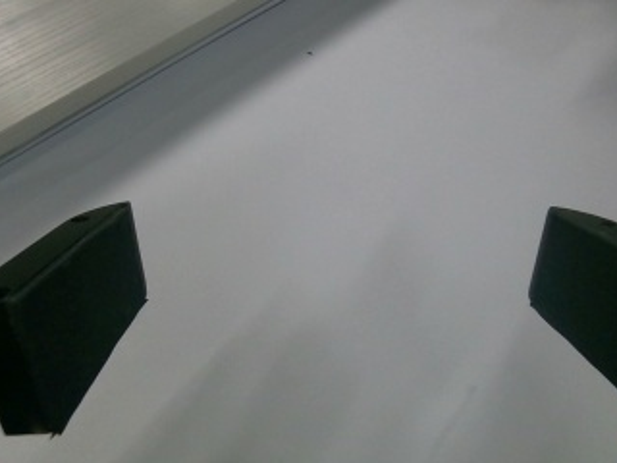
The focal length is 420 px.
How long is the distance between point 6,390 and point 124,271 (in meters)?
0.031

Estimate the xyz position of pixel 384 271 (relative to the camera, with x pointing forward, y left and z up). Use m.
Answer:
(0.151, -0.028, -0.014)

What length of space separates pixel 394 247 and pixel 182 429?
9.3 cm

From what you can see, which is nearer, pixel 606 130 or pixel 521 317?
pixel 521 317

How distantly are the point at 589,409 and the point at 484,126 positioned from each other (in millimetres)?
123

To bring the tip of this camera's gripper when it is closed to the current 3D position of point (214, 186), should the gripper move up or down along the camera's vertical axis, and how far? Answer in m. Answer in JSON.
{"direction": "up", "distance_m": 0.025}

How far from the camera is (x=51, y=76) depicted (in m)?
0.180

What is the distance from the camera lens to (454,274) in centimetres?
15.2

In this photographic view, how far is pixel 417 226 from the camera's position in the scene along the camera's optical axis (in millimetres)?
162

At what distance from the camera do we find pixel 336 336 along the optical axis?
138 millimetres

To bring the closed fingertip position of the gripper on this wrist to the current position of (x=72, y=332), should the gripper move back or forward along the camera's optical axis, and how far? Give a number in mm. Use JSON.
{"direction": "back", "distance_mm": 40}

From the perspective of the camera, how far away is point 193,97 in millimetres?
197

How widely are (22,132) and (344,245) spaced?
13.9 centimetres

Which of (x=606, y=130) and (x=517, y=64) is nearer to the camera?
(x=606, y=130)

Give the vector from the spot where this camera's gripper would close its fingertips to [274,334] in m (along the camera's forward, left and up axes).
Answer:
(0.025, 0.021, -0.027)

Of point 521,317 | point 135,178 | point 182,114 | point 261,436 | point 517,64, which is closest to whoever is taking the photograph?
point 261,436

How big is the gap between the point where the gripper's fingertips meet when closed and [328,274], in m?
0.038

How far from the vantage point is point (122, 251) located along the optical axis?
0.088 m

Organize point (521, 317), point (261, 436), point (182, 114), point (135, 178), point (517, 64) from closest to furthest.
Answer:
point (261, 436) < point (521, 317) < point (135, 178) < point (182, 114) < point (517, 64)

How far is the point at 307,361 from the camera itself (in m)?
0.133

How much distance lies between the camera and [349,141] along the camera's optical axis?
0.186 metres

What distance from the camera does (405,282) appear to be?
149 millimetres

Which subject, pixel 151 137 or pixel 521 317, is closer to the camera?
pixel 521 317

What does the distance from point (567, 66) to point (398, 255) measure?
15.7 centimetres

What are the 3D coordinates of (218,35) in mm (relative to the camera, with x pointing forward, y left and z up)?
(219, 47, 103)

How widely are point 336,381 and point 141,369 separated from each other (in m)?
0.061

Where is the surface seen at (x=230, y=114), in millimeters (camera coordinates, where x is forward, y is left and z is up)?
(191, 36, 54)
